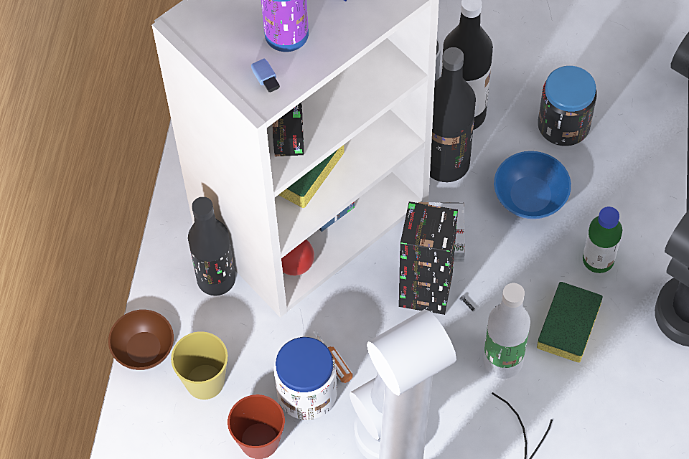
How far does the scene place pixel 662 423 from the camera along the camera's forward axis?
8.178ft

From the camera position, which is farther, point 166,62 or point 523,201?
point 523,201

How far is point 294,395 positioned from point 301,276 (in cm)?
24.4

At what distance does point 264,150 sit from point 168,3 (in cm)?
124.2

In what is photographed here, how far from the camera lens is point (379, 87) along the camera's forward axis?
2.339 metres

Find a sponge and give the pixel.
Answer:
(569, 322)

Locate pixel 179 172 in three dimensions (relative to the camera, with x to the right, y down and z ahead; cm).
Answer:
(-26.3, -9.1, 270.9)

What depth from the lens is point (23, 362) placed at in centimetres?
260.1

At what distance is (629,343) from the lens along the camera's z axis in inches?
100.55

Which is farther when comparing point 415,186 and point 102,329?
point 102,329

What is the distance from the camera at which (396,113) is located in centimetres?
252.3

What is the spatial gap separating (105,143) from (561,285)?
871mm

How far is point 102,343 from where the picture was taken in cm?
312.6

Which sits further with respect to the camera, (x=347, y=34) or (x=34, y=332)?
(x=34, y=332)

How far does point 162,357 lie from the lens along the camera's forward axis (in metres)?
2.540

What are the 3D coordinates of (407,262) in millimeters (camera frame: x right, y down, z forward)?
(91, 47, 2452)

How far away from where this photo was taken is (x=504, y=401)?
2.512 metres

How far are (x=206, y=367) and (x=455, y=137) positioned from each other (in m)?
0.512

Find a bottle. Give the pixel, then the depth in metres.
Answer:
(210, 249), 2.478 metres
